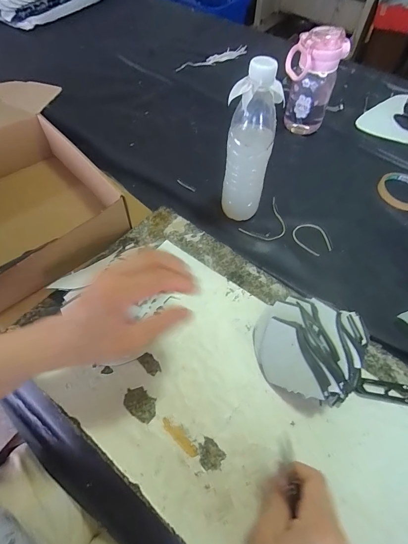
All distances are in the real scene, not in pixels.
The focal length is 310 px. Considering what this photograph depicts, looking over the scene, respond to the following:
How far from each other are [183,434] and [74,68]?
921 millimetres

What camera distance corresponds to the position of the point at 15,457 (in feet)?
1.422

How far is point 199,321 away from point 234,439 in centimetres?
13.9

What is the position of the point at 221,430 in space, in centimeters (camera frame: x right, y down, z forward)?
(1.9, 17.4, 33.7)

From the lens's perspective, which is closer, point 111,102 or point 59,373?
point 59,373

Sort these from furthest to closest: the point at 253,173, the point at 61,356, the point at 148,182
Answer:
the point at 148,182
the point at 253,173
the point at 61,356

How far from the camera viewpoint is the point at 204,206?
0.571 metres

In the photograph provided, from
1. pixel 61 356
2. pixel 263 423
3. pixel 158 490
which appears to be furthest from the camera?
pixel 263 423

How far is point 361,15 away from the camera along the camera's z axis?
2.015m

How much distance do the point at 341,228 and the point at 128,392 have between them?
1.390 feet

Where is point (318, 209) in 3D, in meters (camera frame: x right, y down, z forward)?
(0.204, -0.111, 0.549)

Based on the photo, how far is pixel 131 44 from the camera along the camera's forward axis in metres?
0.897

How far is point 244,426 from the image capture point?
13.41 inches

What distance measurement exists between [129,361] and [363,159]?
1.953ft

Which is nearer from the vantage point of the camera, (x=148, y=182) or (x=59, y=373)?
(x=59, y=373)

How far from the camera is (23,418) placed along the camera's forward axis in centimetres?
45.3

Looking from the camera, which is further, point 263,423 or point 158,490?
point 263,423

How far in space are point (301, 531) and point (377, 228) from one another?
1.510ft

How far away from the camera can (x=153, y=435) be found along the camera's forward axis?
33.2cm

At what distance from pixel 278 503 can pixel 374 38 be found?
8.562ft

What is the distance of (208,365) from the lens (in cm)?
37.1

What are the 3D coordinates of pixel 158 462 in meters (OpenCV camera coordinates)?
(-0.047, 0.198, 0.319)

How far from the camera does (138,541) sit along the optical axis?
383 mm
